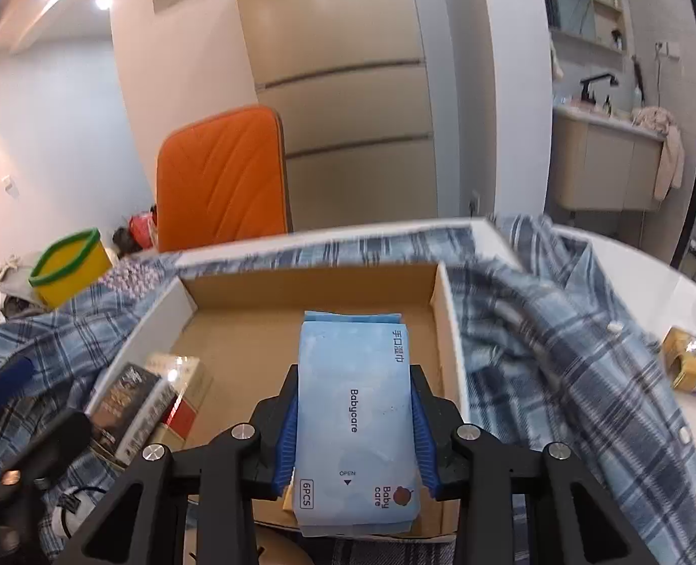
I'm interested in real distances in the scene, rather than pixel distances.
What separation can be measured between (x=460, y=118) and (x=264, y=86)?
2.982 feet

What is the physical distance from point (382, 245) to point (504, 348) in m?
0.184

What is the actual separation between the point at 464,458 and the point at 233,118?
0.480 m

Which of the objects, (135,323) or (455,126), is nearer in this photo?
(135,323)

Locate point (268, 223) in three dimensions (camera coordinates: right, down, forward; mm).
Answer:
(-110, -81, 412)

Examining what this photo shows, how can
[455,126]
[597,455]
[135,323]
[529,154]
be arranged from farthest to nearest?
[455,126] → [529,154] → [135,323] → [597,455]

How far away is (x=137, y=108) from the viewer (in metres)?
1.178

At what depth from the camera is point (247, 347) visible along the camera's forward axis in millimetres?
236

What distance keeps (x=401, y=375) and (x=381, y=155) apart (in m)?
0.911

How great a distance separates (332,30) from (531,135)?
753mm

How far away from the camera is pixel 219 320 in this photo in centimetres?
26.7

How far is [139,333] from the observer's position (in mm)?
213

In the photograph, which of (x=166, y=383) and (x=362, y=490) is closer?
(x=362, y=490)

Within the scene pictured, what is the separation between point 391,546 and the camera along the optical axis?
10.8 centimetres

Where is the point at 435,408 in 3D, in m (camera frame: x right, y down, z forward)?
(0.027, 0.039, 0.088)

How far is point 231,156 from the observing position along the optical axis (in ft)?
1.347

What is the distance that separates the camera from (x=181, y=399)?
175 mm

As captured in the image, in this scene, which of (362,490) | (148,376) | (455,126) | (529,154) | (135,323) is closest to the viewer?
(362,490)

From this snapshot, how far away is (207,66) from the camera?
43.08 inches

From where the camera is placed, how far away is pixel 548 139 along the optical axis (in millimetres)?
870

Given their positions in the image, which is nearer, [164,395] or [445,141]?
[164,395]

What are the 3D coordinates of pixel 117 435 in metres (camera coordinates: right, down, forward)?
(-0.136, 0.088, 0.127)

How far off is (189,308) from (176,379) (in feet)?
0.341
